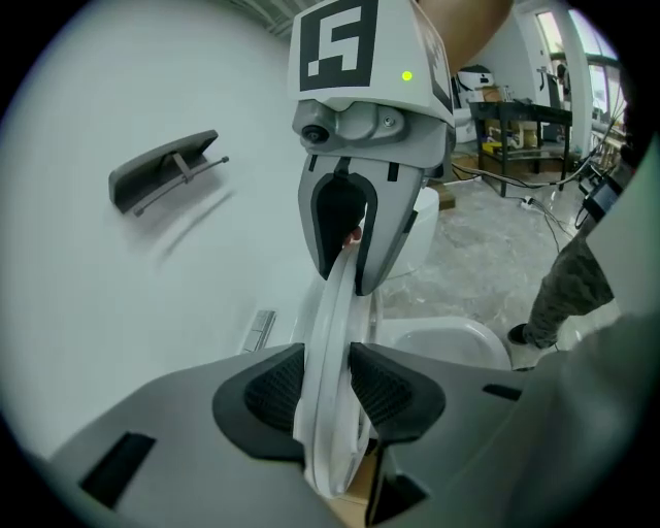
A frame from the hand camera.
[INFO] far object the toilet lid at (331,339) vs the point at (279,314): The point at (279,314)
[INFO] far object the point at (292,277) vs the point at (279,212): The point at (279,212)
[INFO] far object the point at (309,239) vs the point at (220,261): The point at (220,261)
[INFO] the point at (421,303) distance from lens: 85.4 cm
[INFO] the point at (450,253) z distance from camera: 96.2 cm
